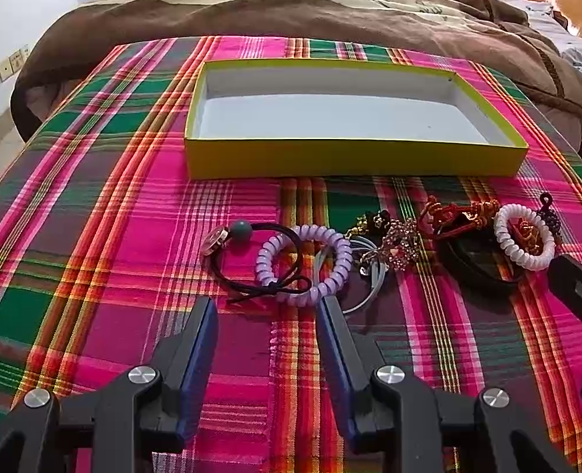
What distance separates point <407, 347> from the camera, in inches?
Depth: 6.7 inches.
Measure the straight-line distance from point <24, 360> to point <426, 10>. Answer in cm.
Around 130.2 centimetres.
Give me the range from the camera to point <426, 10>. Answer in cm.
95.9 centimetres.
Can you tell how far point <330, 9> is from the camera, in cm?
The depth is 80.3 centimetres.
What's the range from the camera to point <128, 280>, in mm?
That's 184 millimetres.
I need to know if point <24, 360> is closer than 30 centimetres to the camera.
yep
